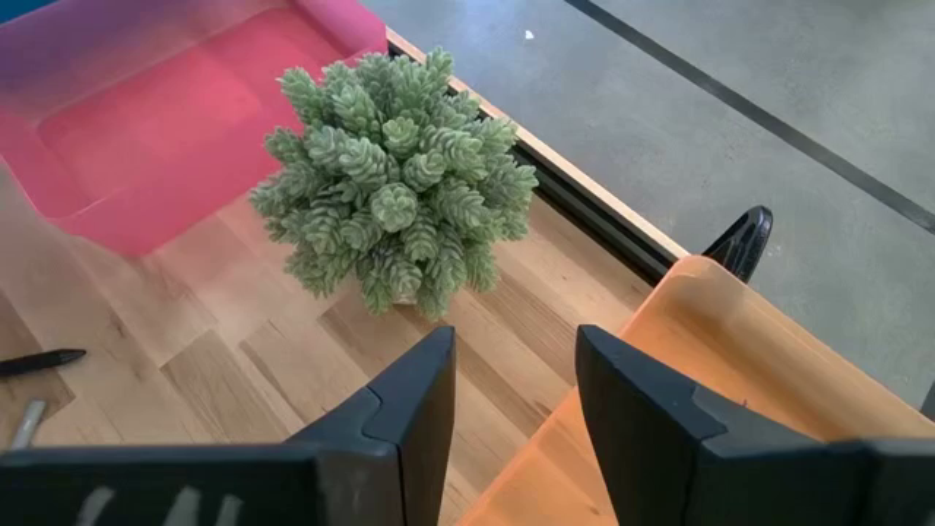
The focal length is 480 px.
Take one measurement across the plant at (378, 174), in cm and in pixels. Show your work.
True size ≈ 14.9 cm
Opposite edges: (266, 146), (526, 211)
Apparent size = √((526 − 266)² + (211 − 146)²) = 268 px
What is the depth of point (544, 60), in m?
1.692
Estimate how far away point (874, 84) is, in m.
1.735
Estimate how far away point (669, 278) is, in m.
0.287
